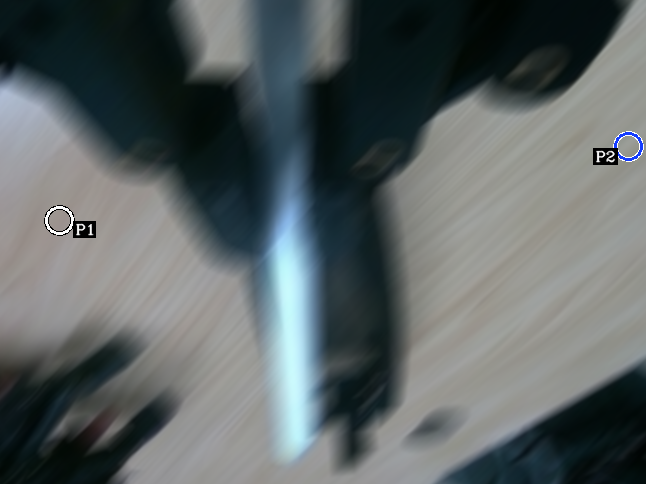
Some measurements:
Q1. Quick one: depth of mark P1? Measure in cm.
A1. 26.2 centimetres

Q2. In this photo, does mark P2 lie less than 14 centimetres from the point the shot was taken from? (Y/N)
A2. N

